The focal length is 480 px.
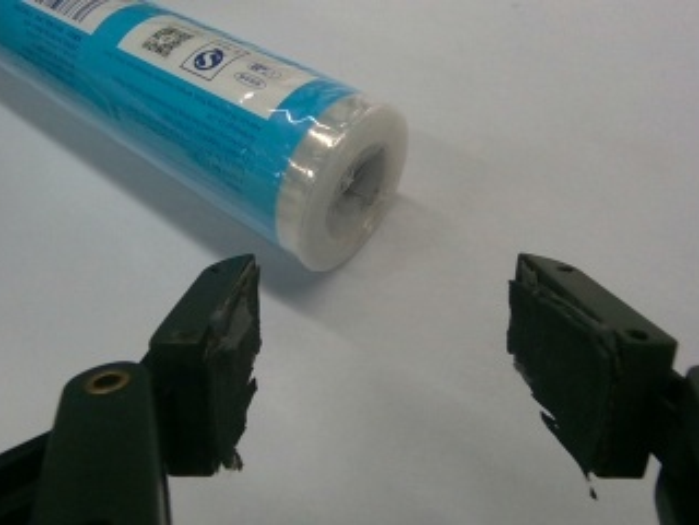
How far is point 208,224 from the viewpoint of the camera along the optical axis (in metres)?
0.199

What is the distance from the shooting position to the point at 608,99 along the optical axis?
0.671 ft

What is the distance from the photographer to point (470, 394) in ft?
0.515

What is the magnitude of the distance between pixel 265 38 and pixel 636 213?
0.640 feet

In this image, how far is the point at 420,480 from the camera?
0.484ft

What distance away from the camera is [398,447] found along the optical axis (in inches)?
5.99

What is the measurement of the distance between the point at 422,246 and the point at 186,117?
96mm

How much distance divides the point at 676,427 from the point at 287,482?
0.386ft

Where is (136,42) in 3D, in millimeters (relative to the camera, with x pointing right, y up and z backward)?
(-76, 78, -168)

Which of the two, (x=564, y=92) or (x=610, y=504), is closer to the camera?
(x=610, y=504)

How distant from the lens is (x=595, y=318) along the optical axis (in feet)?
0.248

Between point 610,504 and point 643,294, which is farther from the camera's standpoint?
point 643,294

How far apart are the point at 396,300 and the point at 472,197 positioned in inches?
2.10

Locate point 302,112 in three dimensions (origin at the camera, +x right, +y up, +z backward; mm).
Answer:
(-14, 45, -142)

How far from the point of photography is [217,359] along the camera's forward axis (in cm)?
7.4

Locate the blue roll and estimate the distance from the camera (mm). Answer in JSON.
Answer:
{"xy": [199, 108], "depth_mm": 153}

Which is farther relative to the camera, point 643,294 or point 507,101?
point 507,101

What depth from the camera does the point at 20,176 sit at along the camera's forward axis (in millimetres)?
227
